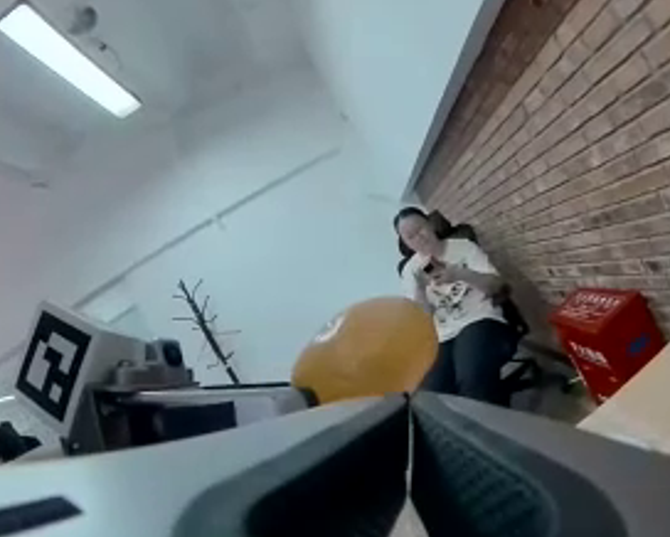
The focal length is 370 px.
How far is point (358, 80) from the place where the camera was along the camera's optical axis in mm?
2108

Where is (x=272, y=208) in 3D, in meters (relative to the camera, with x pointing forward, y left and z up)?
(3.236, 0.554, 0.516)

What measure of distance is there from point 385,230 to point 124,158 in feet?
8.565

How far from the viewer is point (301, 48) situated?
10.279 ft

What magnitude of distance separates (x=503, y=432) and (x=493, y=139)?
57.34 inches

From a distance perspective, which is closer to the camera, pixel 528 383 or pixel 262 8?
pixel 528 383

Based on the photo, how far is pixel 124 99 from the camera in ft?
7.695

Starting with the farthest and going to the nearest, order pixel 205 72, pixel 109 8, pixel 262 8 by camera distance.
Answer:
pixel 205 72
pixel 262 8
pixel 109 8

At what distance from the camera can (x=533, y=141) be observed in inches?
41.56

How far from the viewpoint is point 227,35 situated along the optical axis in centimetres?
265.5

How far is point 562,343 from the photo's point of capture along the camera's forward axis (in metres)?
1.262

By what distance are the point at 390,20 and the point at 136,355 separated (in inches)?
56.91

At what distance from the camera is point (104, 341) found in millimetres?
209

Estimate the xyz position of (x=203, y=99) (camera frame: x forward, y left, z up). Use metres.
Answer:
(3.348, 1.321, 1.579)

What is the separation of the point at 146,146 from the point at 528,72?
3.513 metres

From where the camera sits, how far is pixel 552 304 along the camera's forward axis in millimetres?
1614

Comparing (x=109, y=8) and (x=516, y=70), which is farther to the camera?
(x=109, y=8)

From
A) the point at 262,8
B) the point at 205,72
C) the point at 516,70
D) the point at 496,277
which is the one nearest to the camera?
the point at 516,70

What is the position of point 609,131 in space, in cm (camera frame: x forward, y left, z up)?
(71.2, -66.9, 32.6)

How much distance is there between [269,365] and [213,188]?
1617mm

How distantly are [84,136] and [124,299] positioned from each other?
1.564 metres

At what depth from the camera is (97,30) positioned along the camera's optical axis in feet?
6.778
